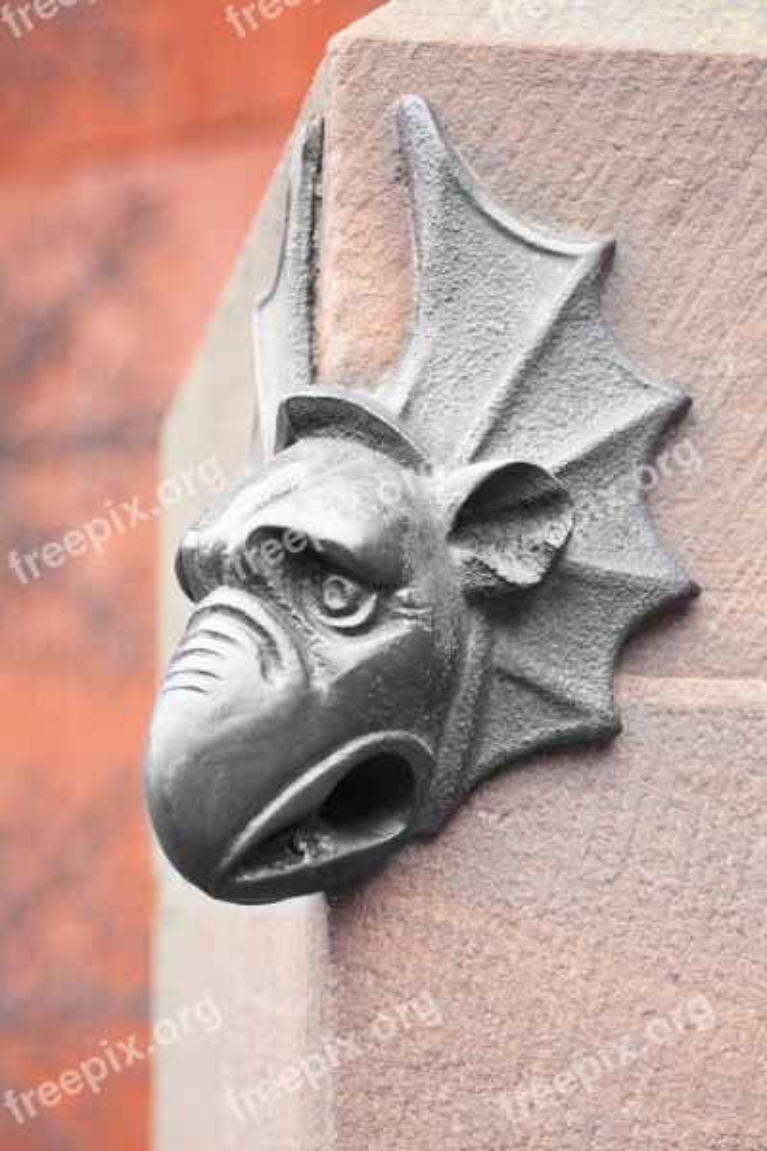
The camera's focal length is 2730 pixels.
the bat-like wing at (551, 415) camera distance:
44 inches.
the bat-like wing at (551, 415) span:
11 inches.
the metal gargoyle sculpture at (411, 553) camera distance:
42 inches.
